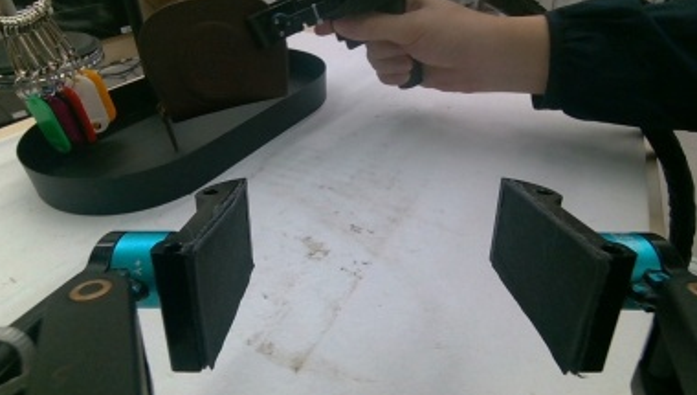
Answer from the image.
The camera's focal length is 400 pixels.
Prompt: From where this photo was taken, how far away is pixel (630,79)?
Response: 316 mm

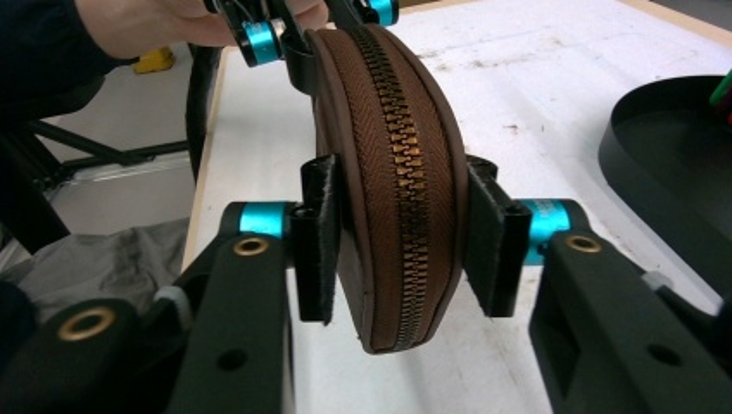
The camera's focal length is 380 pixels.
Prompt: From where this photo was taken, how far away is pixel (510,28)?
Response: 452 mm

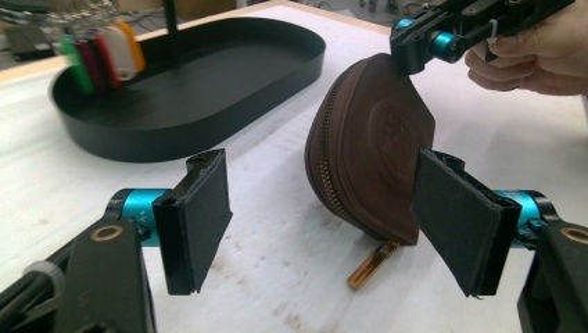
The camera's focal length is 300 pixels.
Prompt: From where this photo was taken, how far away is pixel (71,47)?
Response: 231 mm

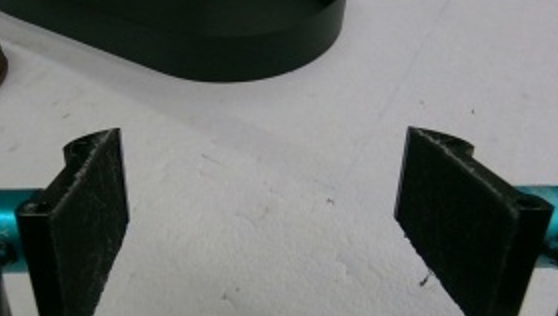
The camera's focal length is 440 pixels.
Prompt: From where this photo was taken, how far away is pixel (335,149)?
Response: 216 mm

